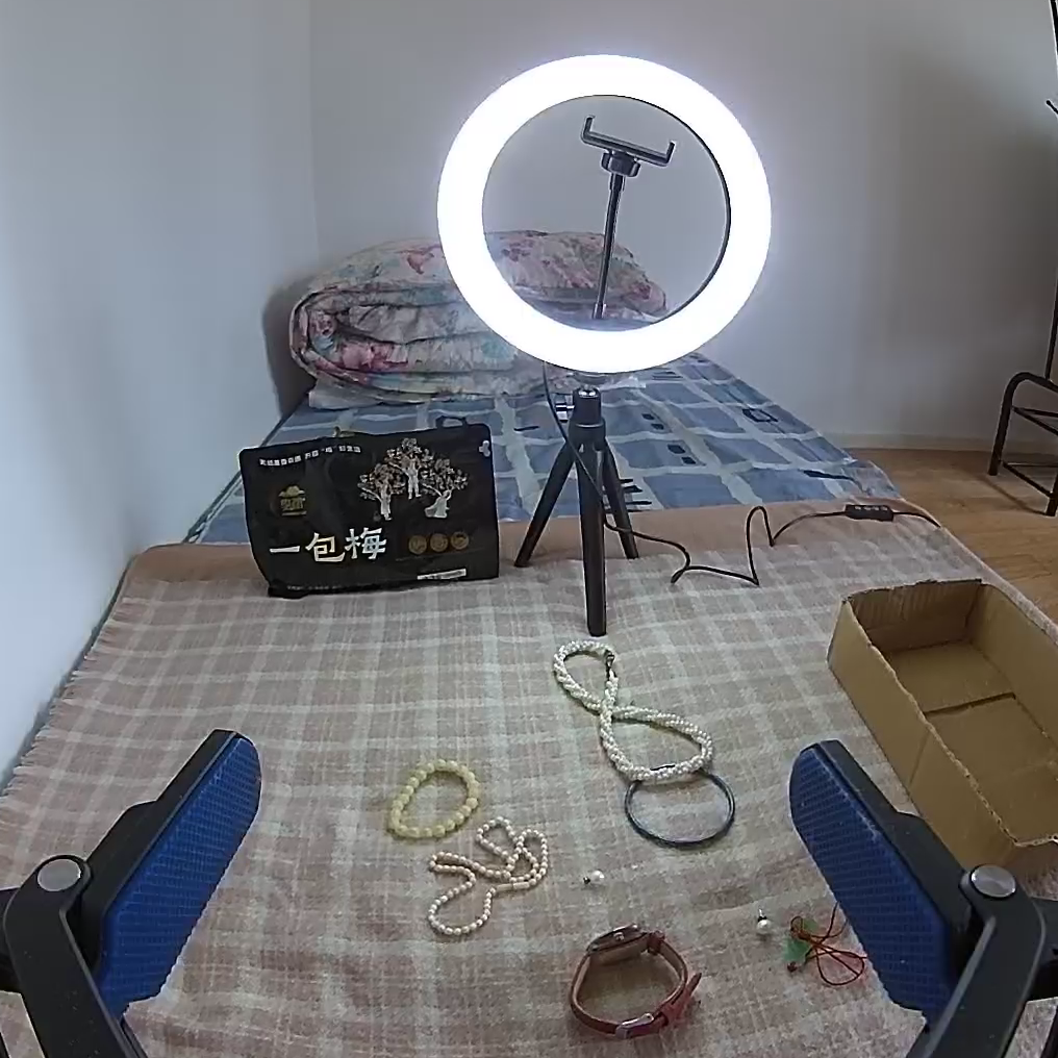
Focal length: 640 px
Input: Is the black snack bag at pixel (372, 517) small enough across to fit a 23 centimetres opening?
Output: yes
Input: Find the depth of the open cardboard box at pixel (976, 714).
Output: ~40.1 centimetres
Input: Can you tell how far the black snack bag at pixel (372, 517) is from the camera?
Output: ~58.4 centimetres
Input: In three-dimensional space, how far apart are the red-strap watch at pixel (634, 980) and the pearl earring at pixel (764, 928)?
Output: ~7.7 centimetres
Input: what's the real distance the open cardboard box at pixel (976, 714) to the black snack bag at pixel (372, 517)
Output: ~55.3 centimetres
Input: Between the checked blanket at pixel (330, 1048) and the folded quilt at pixel (413, 329), what's the distance?
Output: ~116.8 centimetres
Input: What is the true length of the black snack bag at pixel (372, 517), not its size in pixels?
Output: ~23.8 centimetres
Input: Which is the more faraway one, the red-strap watch at pixel (634, 980) or the folded quilt at pixel (413, 329)?
Output: the folded quilt
